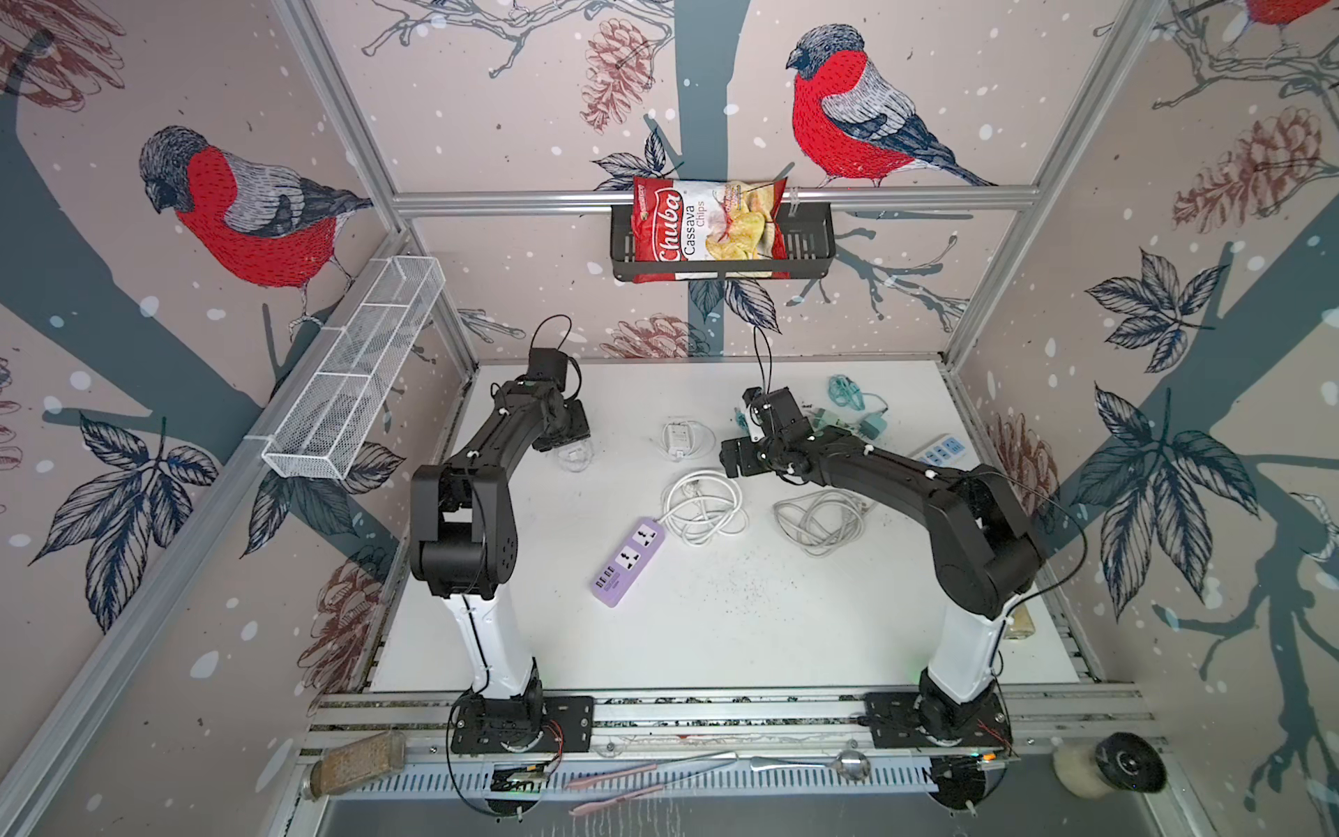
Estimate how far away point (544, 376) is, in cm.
78.7
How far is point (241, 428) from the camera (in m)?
0.652
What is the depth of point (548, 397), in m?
0.721
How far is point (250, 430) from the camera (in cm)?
65.1
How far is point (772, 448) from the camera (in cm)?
80.3
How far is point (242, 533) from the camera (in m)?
0.655
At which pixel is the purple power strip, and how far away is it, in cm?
(628, 564), 88.0 cm
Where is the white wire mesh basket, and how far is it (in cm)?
(330, 420), 73.0 cm
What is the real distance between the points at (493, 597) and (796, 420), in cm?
46.9
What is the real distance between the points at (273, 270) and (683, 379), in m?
0.826
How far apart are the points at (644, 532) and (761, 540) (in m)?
0.216
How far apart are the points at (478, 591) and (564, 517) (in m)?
0.441
